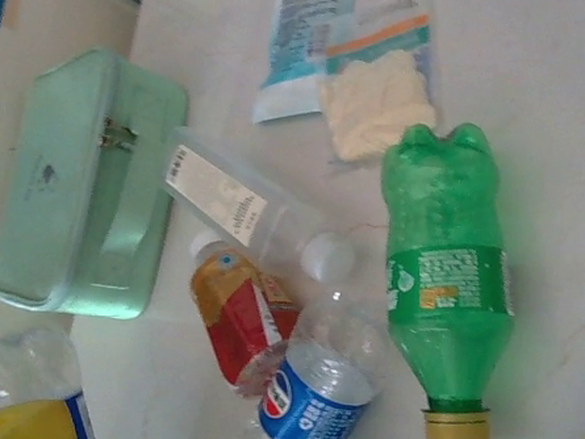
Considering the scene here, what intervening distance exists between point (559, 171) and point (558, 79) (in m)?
0.052

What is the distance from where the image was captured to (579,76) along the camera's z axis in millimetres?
265

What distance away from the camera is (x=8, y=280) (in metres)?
0.534

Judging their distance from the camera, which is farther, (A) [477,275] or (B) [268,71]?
(B) [268,71]

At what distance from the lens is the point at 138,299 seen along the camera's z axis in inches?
19.78

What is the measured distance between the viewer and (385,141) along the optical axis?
0.334 m

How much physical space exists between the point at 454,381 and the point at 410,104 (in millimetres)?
177

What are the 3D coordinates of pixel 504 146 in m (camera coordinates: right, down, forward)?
(0.119, -0.041, 0.286)

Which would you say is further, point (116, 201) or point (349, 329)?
point (116, 201)

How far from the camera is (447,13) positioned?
1.097 feet

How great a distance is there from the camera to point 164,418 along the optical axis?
17.86 inches

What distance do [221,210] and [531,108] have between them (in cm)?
20.6

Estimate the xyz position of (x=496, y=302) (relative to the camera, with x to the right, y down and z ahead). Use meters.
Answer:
(0.093, 0.038, 0.229)

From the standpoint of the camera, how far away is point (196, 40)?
556 mm

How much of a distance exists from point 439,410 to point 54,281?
352 millimetres

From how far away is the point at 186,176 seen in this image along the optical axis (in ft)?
1.324

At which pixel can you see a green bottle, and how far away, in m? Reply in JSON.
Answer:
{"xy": [443, 283], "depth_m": 0.230}

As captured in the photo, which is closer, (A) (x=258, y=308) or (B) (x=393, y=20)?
(A) (x=258, y=308)
